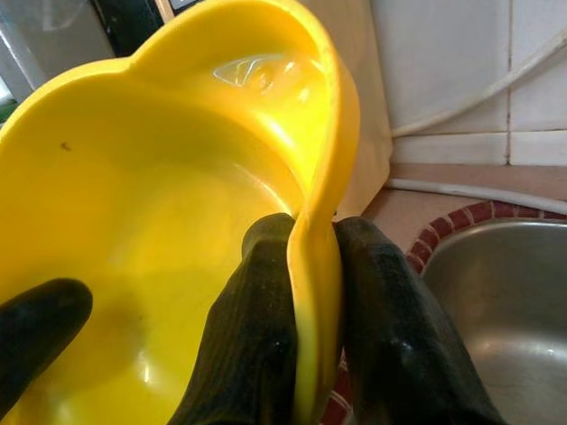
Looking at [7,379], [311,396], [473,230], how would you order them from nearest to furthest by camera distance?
1. [311,396]
2. [7,379]
3. [473,230]

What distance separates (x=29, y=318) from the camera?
110 millimetres

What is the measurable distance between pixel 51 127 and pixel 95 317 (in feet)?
0.225

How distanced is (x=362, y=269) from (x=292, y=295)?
17mm

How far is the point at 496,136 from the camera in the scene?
36.5 centimetres

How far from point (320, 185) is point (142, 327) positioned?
105mm

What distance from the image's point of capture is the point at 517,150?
0.360 metres

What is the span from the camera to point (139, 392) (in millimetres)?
129

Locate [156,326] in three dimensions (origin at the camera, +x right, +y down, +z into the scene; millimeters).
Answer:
(-47, 42, 133)

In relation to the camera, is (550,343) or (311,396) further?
(550,343)

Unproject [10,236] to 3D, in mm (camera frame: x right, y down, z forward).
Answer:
(-88, 8, 116)

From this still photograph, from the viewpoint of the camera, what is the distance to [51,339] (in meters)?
0.114

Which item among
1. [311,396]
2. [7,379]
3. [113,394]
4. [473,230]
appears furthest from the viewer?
[473,230]

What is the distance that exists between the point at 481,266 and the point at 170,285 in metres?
0.289

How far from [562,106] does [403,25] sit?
0.165m

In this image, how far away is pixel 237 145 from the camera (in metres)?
0.113

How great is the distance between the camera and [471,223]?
320 mm

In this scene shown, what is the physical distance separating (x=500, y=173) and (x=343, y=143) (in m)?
0.363

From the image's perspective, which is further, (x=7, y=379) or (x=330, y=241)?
(x=7, y=379)

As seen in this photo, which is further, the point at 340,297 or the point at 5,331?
the point at 5,331

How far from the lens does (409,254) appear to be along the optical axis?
11.84 inches

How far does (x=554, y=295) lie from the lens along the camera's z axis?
31.9 cm

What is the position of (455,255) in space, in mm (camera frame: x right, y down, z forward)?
(149, 37, 315)
